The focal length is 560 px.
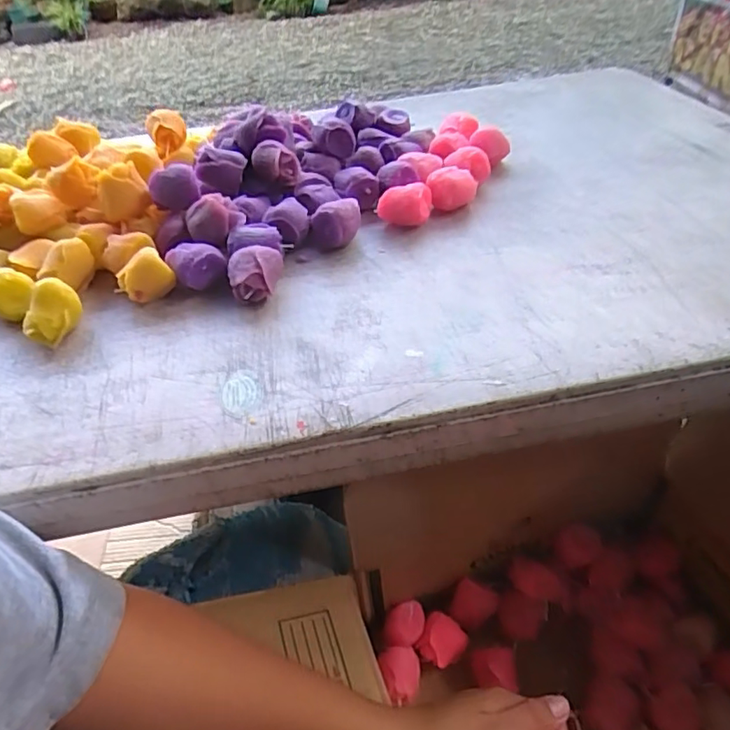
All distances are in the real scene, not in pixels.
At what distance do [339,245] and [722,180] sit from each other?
1.203ft

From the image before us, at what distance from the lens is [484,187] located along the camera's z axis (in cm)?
53.6

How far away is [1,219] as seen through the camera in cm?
48.0

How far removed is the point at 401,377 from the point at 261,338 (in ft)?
0.347

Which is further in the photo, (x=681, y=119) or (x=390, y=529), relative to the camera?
(x=681, y=119)

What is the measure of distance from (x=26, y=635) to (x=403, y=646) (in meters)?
0.318

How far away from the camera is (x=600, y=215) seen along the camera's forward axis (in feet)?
1.579

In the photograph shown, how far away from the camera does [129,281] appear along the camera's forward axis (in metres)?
0.410

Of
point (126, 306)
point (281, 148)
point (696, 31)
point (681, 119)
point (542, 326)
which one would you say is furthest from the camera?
point (696, 31)

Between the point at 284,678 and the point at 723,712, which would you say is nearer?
the point at 284,678

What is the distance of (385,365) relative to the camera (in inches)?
14.19

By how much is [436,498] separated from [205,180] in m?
0.339

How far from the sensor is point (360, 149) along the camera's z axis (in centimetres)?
54.2

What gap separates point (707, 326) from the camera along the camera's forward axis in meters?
0.365

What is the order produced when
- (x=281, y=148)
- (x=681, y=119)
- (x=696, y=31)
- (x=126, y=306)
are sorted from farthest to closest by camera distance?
1. (x=696, y=31)
2. (x=681, y=119)
3. (x=281, y=148)
4. (x=126, y=306)

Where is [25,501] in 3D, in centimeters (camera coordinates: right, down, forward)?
(-19.2, 7.7, 31.6)

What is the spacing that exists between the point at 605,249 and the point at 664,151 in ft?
0.762

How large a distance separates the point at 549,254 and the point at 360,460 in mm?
231

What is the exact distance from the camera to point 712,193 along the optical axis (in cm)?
50.1

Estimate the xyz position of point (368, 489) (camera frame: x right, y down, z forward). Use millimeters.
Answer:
(3, 88, 393)

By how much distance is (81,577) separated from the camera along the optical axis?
31.3 centimetres

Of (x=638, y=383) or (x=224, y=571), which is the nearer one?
(x=638, y=383)

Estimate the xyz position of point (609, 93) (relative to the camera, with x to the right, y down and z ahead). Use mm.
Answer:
(329, -365, 753)
